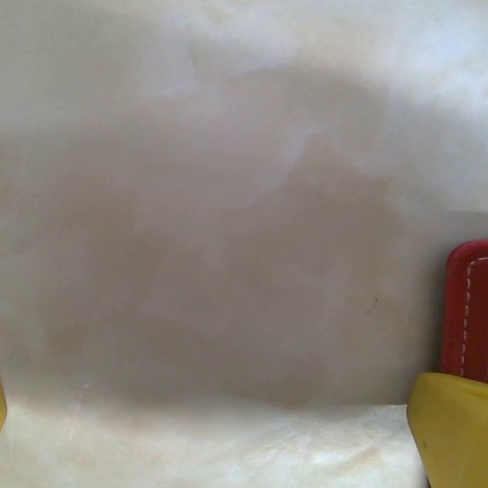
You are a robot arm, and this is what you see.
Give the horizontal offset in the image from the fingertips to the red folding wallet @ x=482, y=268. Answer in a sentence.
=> The left/right gap between the gripper fingers and the red folding wallet @ x=482, y=268 measures 2.2 in right.
